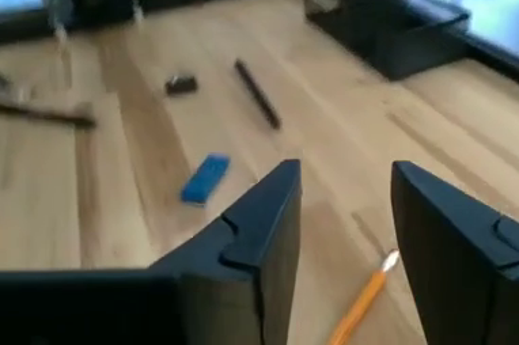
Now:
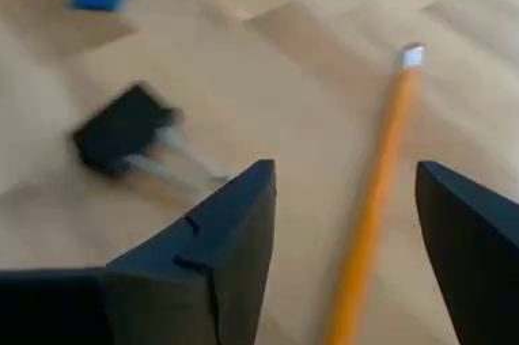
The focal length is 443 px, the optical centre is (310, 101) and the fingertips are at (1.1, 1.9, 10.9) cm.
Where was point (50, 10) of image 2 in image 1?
[167, 203]
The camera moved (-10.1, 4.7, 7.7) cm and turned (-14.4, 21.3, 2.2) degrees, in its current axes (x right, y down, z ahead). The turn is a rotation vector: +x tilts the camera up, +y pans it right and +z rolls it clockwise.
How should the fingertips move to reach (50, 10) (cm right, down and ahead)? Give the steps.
In image 1: (167, 203)
Lens distortion: small
Corrected for the turn = (167, 203) rotated by (14.4, -21.3, -2.2) degrees = (-40, 108)
Parallax in y = 108 - 10 = 98 px
Pixels from centre = 108 - 101 = 7 px
Depth = (focal length × move down - pixels from centre × move ahead) / parallax = (443 × 4.7 - 7 × 7.7) / 98 = (2082.1 - 53.9) / 98 = 2028.2 / 98 = 20.7 cm
Right of the camera ≈ -12.3 cm
Down from the camera ≈ -4.3 cm
Offset = (right, down, depth) - fingertips = (-12.3, -4.3, 20.7) - (1.1, 1.9, 10.9) = (-13.4, -6.2, 9.8) cm
Between the fingers? no
